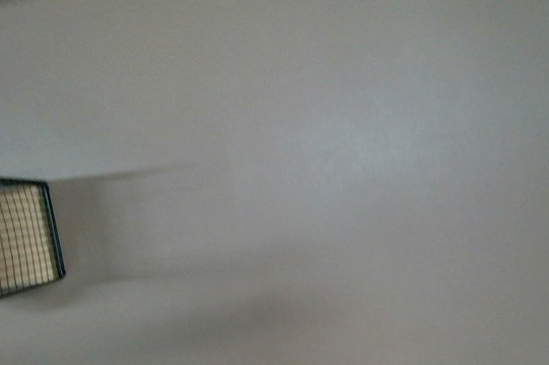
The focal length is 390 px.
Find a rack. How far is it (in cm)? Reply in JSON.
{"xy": [24, 237], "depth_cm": 60.3}
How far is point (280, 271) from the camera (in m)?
0.635
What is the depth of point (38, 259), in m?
0.613
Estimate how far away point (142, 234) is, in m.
0.630
